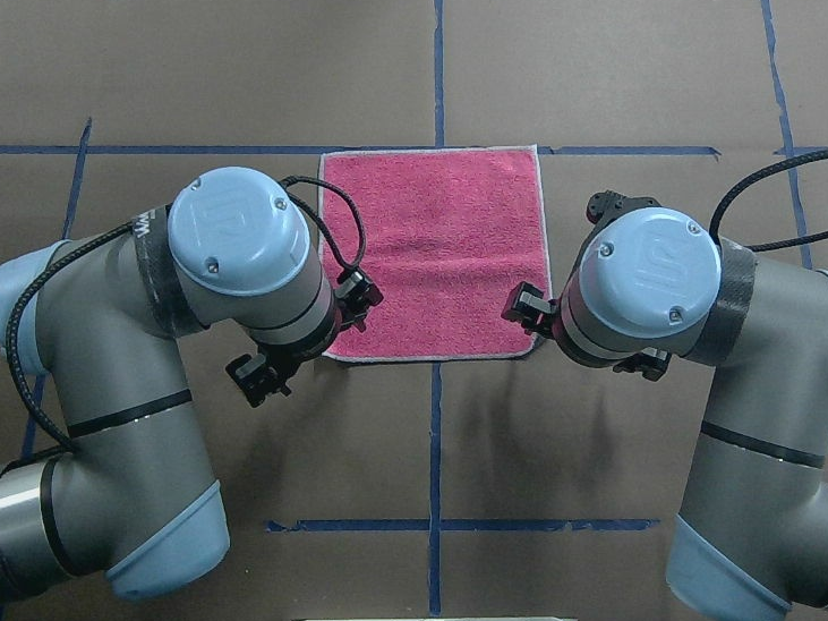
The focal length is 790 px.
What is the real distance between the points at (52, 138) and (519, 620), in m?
0.713
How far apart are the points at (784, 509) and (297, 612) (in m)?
0.466
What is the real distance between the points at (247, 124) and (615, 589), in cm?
62.2
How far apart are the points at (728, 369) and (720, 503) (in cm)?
8.0
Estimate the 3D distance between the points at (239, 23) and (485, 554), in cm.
66.4
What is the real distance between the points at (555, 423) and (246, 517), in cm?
31.3
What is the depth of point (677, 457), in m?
0.783
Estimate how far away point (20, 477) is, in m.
0.475
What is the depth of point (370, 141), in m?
0.900
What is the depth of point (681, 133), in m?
0.905
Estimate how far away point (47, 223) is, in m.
0.861
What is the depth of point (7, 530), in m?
0.457
